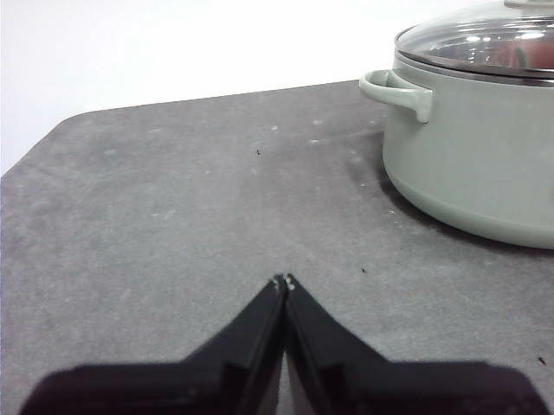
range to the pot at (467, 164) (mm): 283
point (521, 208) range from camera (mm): 273
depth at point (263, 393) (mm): 91
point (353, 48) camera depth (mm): 748
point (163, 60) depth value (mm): 706
